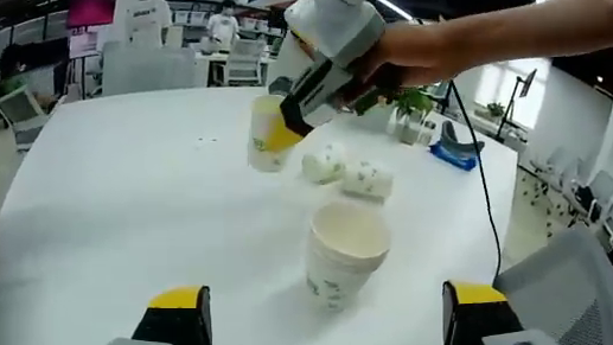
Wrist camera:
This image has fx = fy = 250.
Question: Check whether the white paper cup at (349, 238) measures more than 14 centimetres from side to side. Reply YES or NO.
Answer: NO.

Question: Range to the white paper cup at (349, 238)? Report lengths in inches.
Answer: 7.8 inches.

